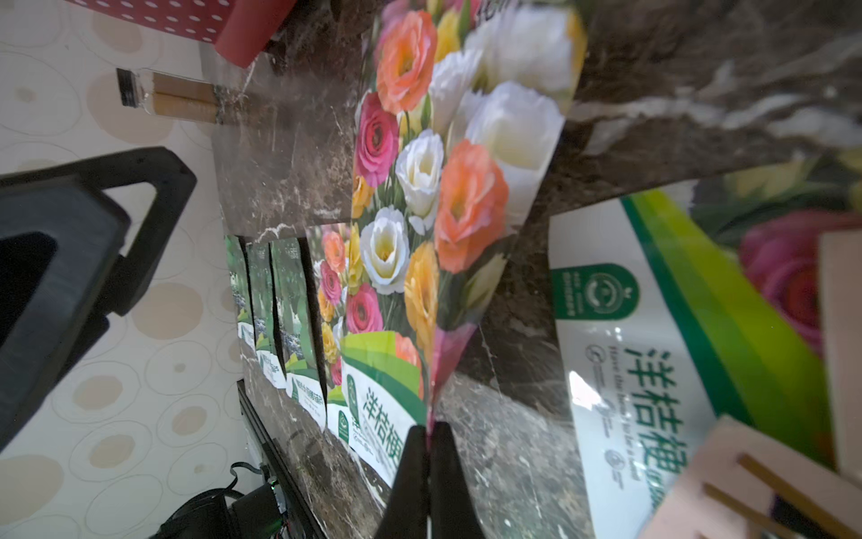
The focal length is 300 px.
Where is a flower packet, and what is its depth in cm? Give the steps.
Location: (288, 274)
Opposite edges: (282, 239), (308, 411)
Apparent size = sqrt((308 - 282)**2 + (411 - 239)**2) = 174 px
True size ~ 17.4 cm
Depth = focal length * true size / apparent size = 300 * 17.4 / 174 = 30.0 cm
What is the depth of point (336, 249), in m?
0.229
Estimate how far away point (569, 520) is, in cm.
11.7
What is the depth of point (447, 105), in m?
0.088
